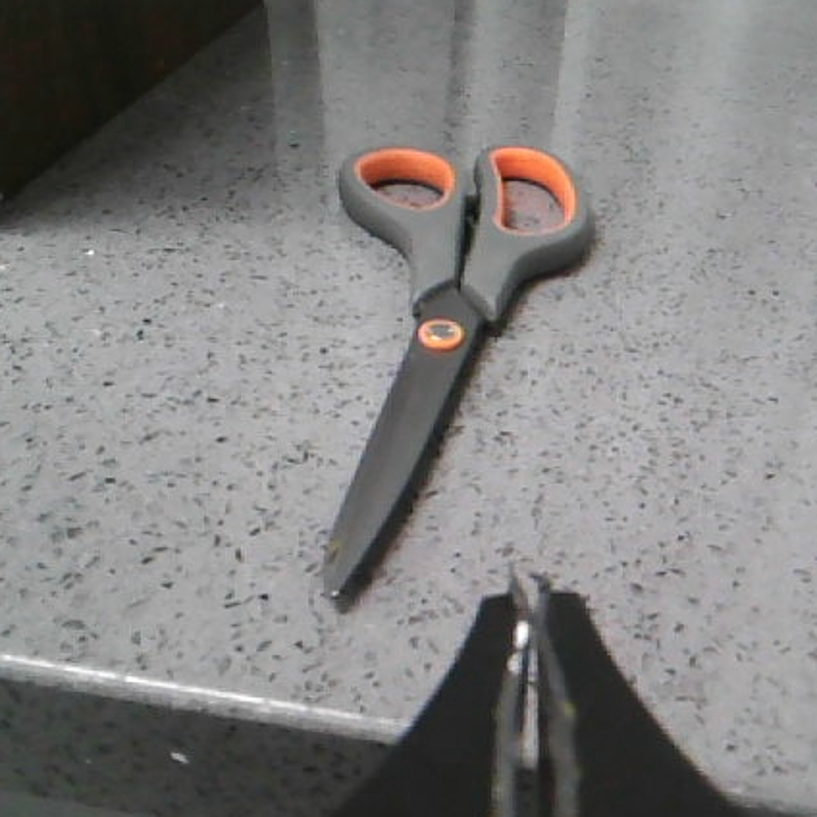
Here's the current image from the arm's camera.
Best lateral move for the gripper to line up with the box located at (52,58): left.
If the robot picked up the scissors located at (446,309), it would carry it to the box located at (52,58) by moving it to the left in the frame.
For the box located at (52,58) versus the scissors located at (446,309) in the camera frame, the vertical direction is up.
